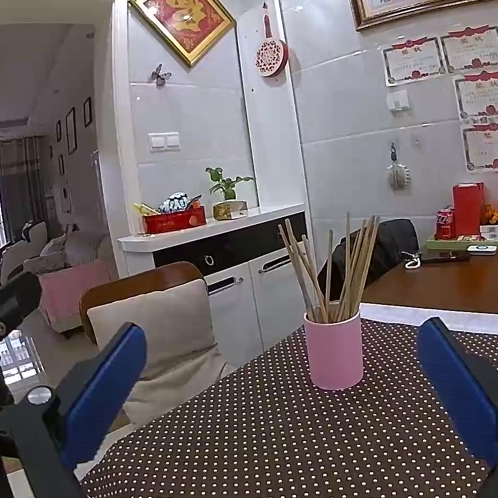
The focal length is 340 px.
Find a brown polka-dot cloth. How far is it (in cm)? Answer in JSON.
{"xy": [269, 489], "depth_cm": 27.7}
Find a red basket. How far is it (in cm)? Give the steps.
Location: (192, 217)
Endpoints: (144, 226), (205, 215)
Size in the image = sqrt((205 - 144)**2 + (226 - 215)**2) = 62 px
Actual size ~ 26.6 cm
Depth = focal length * actual size / size in the image = 340 * 26.6 / 62 = 145.9 cm
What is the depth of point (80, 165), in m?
3.50
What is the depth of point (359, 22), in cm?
139.2
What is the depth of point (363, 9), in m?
1.37
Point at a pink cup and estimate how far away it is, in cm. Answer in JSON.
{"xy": [334, 347], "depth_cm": 44.6}
